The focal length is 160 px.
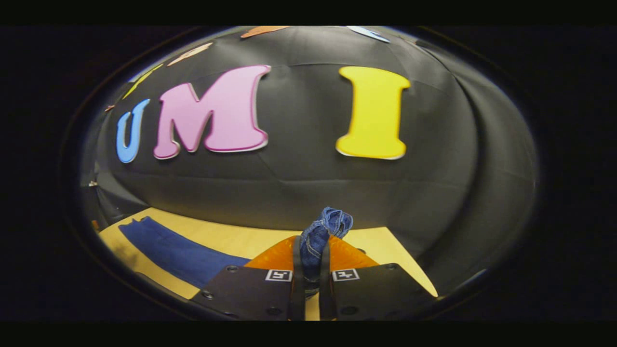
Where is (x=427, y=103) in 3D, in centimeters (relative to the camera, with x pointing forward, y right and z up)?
(28.2, 32.8, 23.4)

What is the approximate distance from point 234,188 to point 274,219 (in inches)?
6.53

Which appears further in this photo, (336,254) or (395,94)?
(395,94)

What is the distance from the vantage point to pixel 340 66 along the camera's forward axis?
258mm

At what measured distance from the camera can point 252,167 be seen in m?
0.38

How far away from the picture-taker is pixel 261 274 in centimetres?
6.5

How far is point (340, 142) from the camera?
0.35m

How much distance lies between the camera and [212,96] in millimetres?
284

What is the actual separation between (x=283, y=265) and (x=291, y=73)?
0.38 meters

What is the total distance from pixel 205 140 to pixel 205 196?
218mm

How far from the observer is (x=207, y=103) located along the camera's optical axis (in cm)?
29.2

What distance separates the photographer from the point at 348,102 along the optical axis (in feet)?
0.99

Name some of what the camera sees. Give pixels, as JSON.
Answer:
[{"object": "blue legs", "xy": [178, 253]}, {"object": "waist", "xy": [320, 231]}, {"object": "table", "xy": [385, 246]}]

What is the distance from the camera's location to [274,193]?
415 mm

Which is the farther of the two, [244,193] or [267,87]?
[244,193]

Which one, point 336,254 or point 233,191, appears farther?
point 233,191

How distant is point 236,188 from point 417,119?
556 millimetres

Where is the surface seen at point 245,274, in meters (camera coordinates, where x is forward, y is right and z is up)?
(0.062, -0.035, -0.060)
